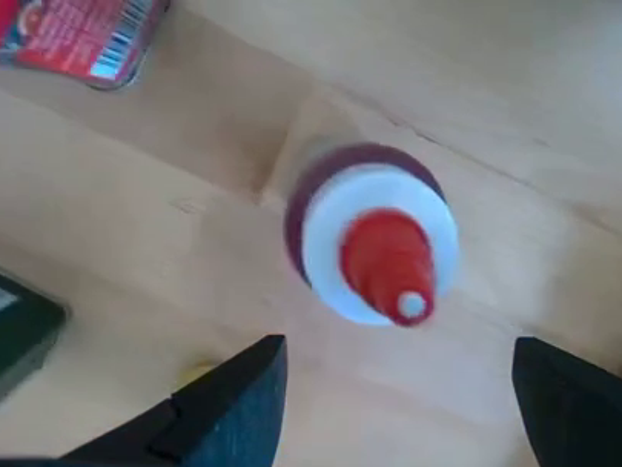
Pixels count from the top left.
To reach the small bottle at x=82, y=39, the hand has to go left.
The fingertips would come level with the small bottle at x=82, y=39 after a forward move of 1.2 inches.
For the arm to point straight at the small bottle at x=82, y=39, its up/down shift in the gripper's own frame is 2.6 inches up.
